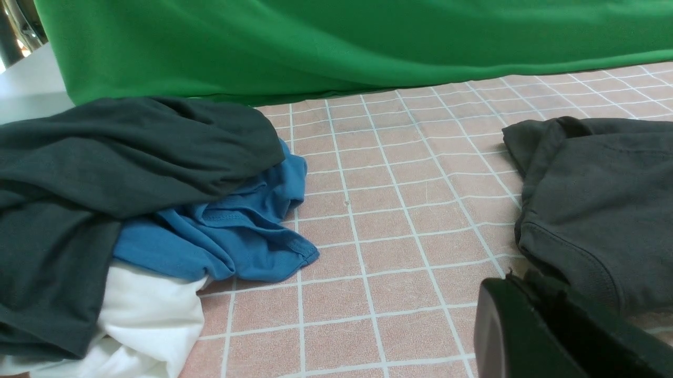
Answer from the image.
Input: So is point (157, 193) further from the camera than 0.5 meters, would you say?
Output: No
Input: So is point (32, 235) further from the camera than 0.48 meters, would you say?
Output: No
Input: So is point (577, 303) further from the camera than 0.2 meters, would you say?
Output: No
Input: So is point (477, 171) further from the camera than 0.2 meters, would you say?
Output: Yes
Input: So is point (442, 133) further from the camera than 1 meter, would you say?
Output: No
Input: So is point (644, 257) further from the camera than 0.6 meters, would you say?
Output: No
